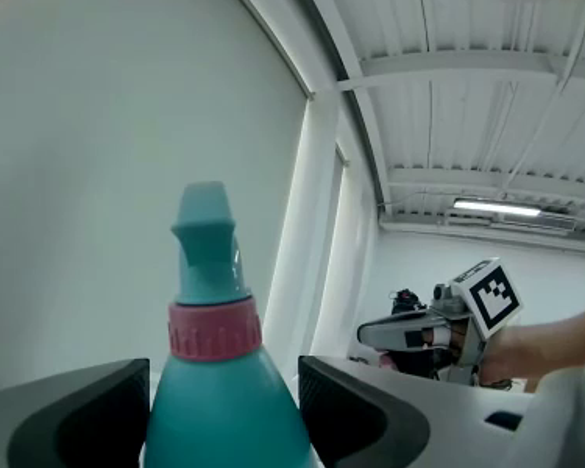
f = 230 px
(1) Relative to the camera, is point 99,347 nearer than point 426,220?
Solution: yep
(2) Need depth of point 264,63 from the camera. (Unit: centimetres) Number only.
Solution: 106.9
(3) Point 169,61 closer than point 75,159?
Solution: nope
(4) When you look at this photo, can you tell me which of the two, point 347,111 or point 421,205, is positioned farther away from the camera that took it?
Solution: point 421,205
